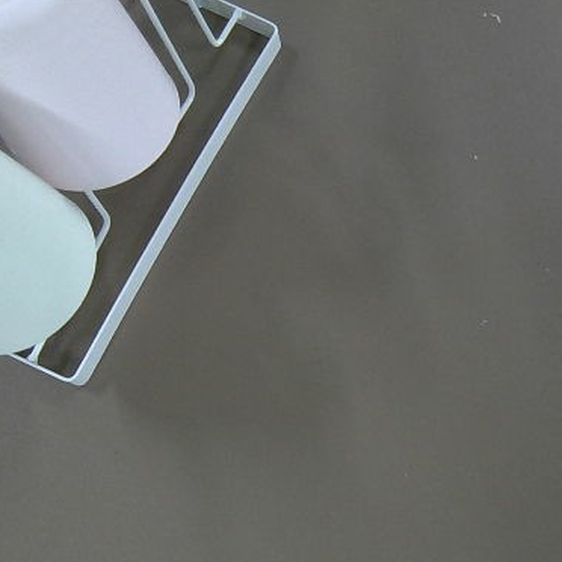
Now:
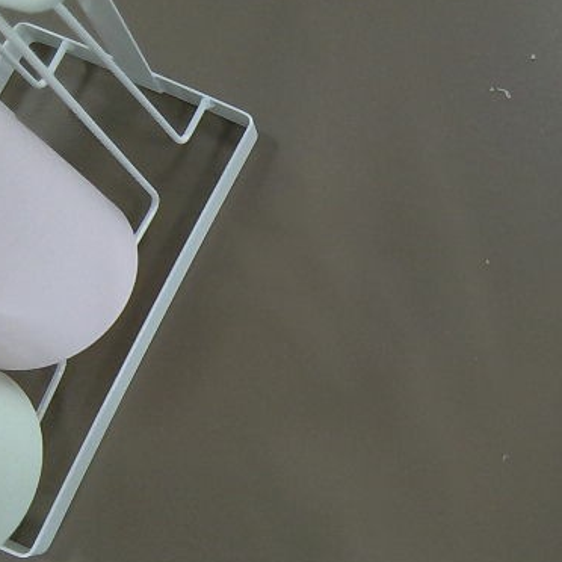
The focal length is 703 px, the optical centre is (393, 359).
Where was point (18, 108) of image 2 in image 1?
hidden
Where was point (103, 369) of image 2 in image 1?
[143, 230]
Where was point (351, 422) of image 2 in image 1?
[352, 285]
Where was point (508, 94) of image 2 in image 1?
[499, 19]
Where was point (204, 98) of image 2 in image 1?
[236, 10]
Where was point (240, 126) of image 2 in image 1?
[266, 36]
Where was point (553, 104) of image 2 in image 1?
[539, 28]
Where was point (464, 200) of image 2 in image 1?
[458, 105]
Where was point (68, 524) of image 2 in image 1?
[105, 360]
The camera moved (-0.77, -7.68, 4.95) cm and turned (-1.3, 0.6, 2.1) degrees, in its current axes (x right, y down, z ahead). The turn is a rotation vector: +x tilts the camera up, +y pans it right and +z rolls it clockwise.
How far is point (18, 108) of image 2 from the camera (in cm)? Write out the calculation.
Same point in image 1: hidden, so can't triangulate
Estimated depth ≈ 35.0 cm
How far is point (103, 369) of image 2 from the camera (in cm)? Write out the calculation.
Same point in image 1: (143, 230)
Lens distortion: small
Corrected for the turn = (143, 230) rotated by (1.3, -0.6, -2.1) degrees = (129, 222)
Disparity in y = 222 − 369 = -147 px
Pixels from centre = 222 − 359 = -137 px
Depth = (focal length × move down − pixels from centre × move ahead) / disparity = (703 × (-7.68) − (-137) × 4.95) / (-147) = (-5399.04 − (-678.15)) / (-147) = -4720.89 / (-147) = 32.1 cm
